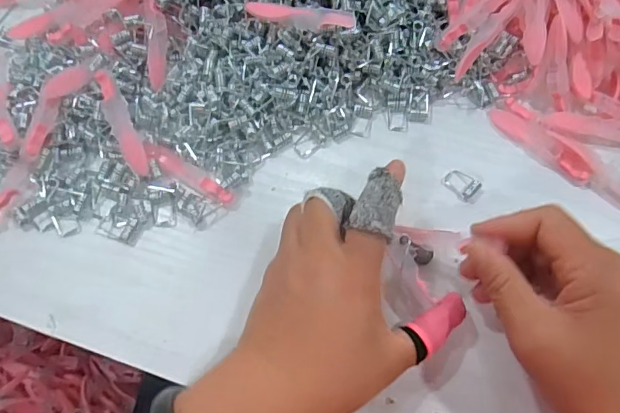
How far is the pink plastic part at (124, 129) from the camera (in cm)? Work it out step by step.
Endpoints: (98, 69), (143, 176)
Real span ≈ 7.7 cm
Span in pixels = √((143 - 98)² + (176 - 69)²) = 116 px
Focal length ≈ 500 px
Distance from the camera = focal length × real span / span in pixels = 500 × 7.7 / 116 = 33.2 cm
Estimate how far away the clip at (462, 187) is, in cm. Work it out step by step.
Endpoints: (448, 172), (476, 195)
Real span ≈ 2.4 cm
Span in pixels = √((476 - 448)² + (195 - 172)²) = 36 px
Distance from the camera = focal length × real span / span in pixels = 500 × 2.4 / 36 = 33.3 cm
